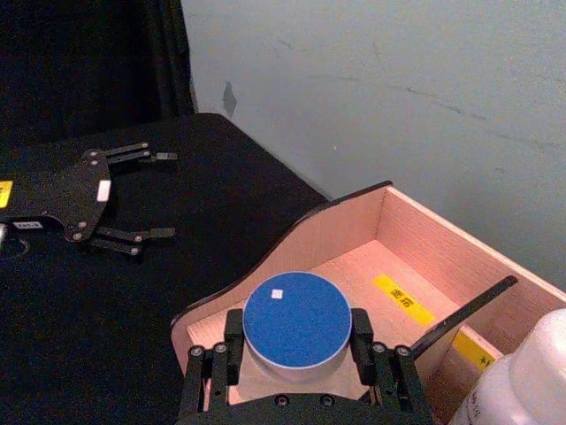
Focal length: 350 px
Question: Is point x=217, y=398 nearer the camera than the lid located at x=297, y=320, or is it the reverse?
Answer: Point x=217, y=398 is nearer.

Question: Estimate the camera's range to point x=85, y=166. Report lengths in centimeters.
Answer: It's roughly 28 centimetres from the lens.

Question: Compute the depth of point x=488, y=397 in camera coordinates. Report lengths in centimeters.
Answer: Maybe 12 centimetres.

